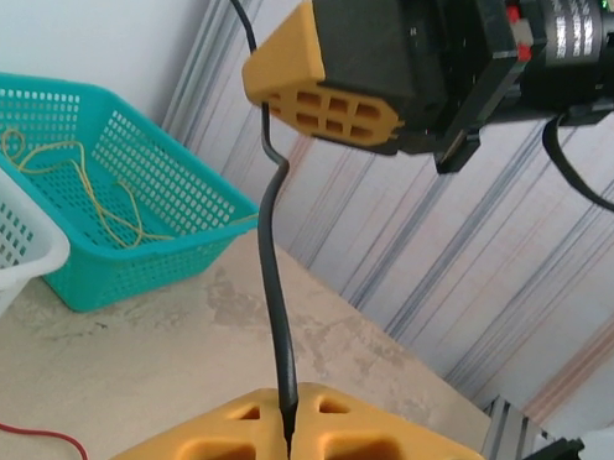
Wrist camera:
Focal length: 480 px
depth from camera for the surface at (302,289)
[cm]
70.5 centimetres or so.
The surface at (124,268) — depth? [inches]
I'd estimate 17.0 inches.
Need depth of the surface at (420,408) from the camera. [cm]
60.5 centimetres or so.
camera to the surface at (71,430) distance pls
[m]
0.361 metres.
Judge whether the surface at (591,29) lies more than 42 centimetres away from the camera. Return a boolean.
false
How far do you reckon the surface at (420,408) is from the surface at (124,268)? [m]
It's about 0.399 metres.
